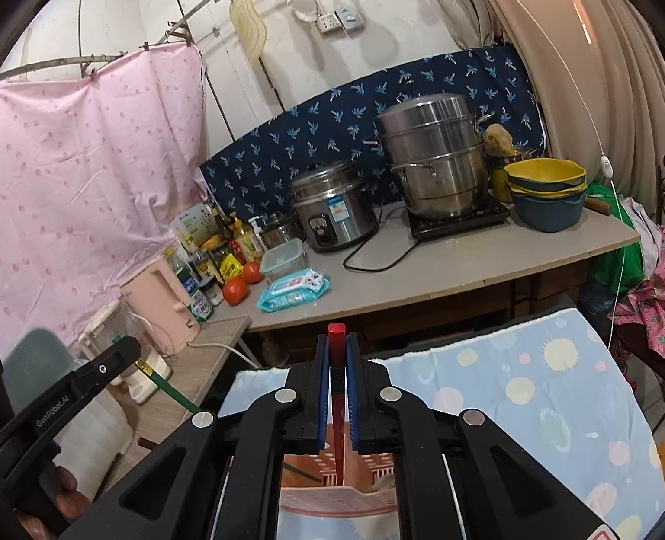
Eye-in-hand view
Input: For this image, determine the depth of point <462, 165>.
Output: 582 millimeters
Input: For this image, determine the depth of point <409, 311>.
Output: 664 millimeters
Input: For this image, determine the depth of point <292, 359>.
Output: 843 millimeters
Input: For this image, determine the depth of point <228, 138>.
Output: 1112 millimeters
Input: For this image, determine the depth of point <375, 476>.
Output: 254 millimeters
Input: For this image, determine the depth of point <459, 314>.
Output: 645 millimeters
Input: Based on this photo, what's the distance between point <459, 314> and point <228, 138>?
Output: 1214 millimeters
